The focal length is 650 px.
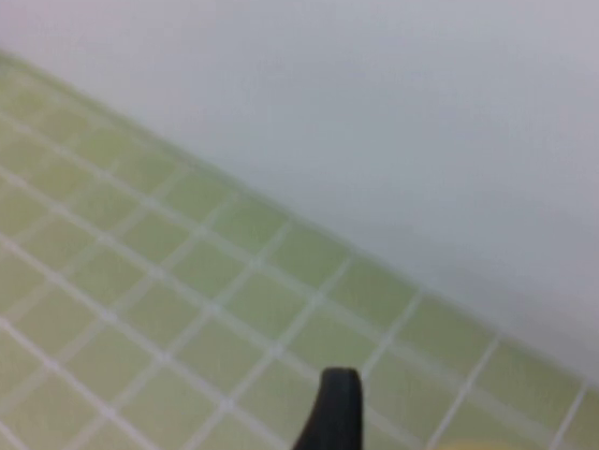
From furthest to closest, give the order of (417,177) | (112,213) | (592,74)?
(112,213)
(417,177)
(592,74)

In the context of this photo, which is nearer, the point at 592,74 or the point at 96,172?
the point at 592,74

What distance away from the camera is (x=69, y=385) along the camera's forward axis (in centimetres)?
36.6

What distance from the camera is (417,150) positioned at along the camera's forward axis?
32.6cm

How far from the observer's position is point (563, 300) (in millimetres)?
334

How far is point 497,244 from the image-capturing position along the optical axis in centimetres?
34.0

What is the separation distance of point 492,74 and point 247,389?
0.209m

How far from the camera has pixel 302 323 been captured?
0.391 metres

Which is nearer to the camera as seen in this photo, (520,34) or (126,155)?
(520,34)

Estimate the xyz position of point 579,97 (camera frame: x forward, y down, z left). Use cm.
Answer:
(25.5, -4.9, -10.8)

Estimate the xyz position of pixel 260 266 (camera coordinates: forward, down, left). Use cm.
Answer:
(41.9, 2.7, 2.5)

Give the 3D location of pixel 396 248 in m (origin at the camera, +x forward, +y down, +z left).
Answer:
(0.397, 0.015, -0.060)

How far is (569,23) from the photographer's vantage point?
237 mm

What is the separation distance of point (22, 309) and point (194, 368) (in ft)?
0.393

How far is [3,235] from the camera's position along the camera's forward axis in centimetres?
44.4

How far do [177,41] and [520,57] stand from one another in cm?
20.7

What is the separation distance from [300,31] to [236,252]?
16.3cm

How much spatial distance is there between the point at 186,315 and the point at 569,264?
0.217 metres

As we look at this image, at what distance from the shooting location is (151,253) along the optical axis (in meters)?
0.429

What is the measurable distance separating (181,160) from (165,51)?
0.103m

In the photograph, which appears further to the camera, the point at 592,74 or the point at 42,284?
the point at 42,284

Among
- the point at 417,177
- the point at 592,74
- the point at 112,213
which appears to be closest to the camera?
the point at 592,74

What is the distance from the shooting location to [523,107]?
0.272m
